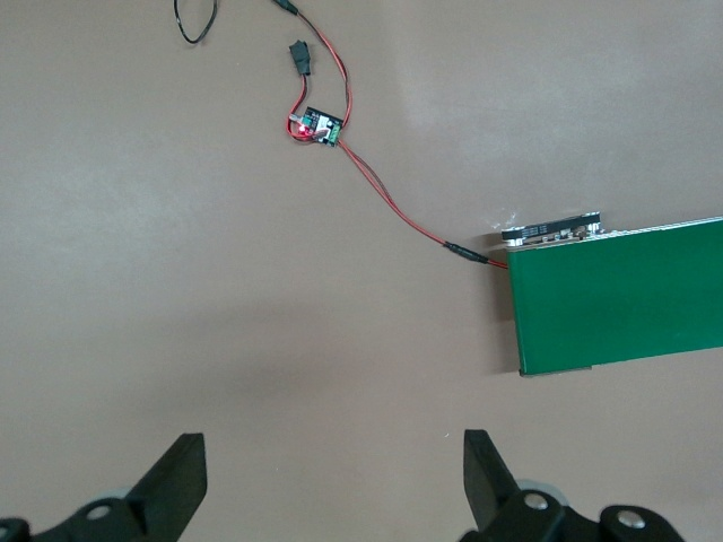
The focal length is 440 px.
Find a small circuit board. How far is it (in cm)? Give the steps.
Position in the image: (318, 121)
Edge pixels: (302, 119), (338, 134)
Size in the image = sqrt((338 - 302)^2 + (134 - 119)^2) = 39 px
Physical size ≈ 4.8 cm
Depth = focal length * physical size / size in the image = 440 * 4.8 / 39 = 54.2 cm
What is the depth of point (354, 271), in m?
0.581
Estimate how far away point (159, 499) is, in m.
0.116
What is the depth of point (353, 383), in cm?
60.5
